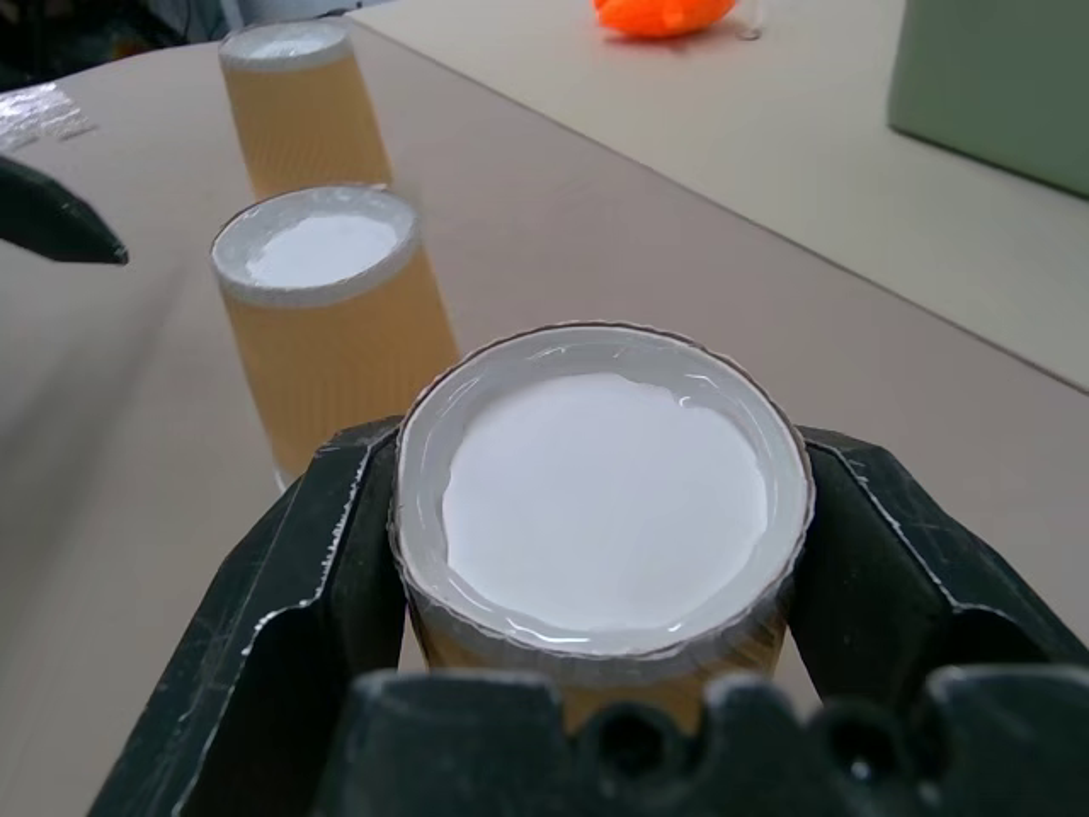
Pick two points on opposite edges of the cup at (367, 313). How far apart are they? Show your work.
True span ≈ 5.7 cm
Edge pixels: (241, 352), (437, 292)
Apparent span = √((437 − 241)² + (352 − 292)²) = 205 px
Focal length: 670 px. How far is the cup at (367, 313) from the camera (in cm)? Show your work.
Distance = focal length × true span ÷ apparent span = 670 × 5.7 ÷ 205 = 18.6 cm
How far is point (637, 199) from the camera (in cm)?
36.3
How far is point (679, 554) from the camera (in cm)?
7.4
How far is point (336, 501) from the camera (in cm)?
6.9
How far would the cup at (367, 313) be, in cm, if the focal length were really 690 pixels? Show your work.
Distance = focal length × true span ÷ apparent span = 690 × 5.7 ÷ 205 = 19.2 cm
